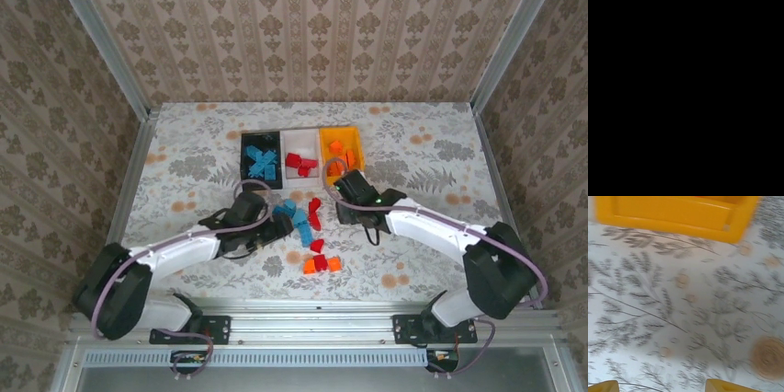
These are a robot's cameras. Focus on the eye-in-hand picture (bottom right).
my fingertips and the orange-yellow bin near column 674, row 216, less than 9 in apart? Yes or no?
yes
